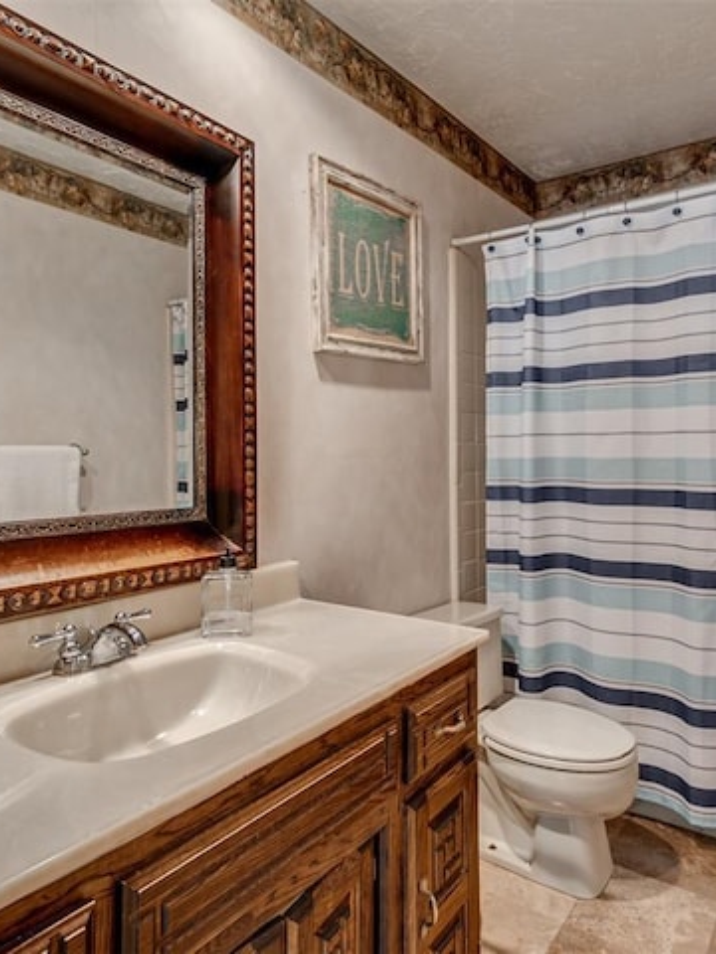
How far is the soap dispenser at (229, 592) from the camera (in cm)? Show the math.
Edges: (226, 548), (226, 636)
Actual span: about 18.6 cm
Span in the image = 636 - 548 = 88 px
Focal length: about 660 px
Depth = focal length * actual span / span in the image = 660 * 18.6 / 88 = 139.5 cm
